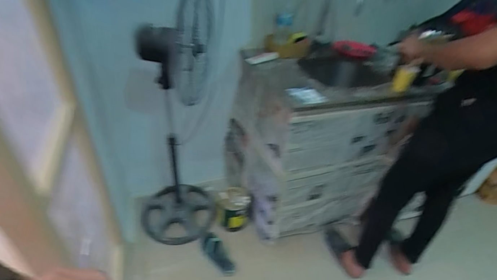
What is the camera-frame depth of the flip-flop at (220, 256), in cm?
148.3
